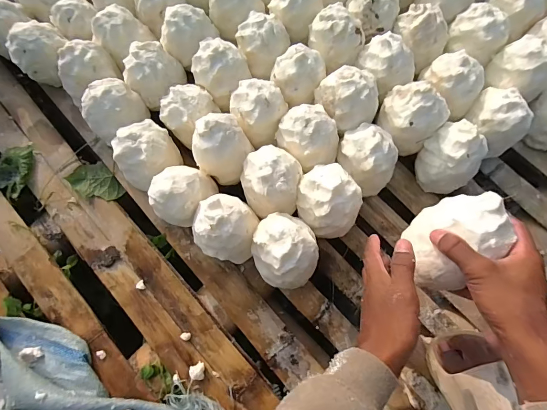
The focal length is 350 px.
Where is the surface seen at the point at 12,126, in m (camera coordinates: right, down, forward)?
(-0.445, -0.133, 0.550)

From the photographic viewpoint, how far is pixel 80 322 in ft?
1.620

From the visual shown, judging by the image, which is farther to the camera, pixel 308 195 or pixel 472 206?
pixel 308 195

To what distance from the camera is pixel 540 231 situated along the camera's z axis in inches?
22.88

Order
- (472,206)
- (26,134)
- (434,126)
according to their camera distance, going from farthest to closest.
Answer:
(26,134), (434,126), (472,206)

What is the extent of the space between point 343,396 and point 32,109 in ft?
2.057

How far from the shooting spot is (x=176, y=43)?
50.5 cm

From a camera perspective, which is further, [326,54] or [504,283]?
[326,54]

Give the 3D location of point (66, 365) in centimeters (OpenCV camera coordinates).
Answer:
(-28.6, 22.1, 47.0)

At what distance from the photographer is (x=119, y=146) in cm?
45.7

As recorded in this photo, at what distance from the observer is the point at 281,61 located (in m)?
0.507

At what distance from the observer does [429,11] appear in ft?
1.694

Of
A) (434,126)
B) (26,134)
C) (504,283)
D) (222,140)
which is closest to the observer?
(504,283)

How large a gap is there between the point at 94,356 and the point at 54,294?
109mm

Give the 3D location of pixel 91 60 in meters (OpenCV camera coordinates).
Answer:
(-0.268, -0.213, 0.478)

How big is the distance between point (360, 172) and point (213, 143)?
0.205 m

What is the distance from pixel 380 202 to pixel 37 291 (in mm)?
538

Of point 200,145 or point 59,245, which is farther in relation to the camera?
point 59,245

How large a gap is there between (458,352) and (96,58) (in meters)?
0.652

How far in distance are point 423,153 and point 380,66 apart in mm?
142

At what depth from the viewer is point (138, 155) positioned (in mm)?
454

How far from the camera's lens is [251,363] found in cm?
50.9

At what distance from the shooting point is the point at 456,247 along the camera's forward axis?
36.6cm
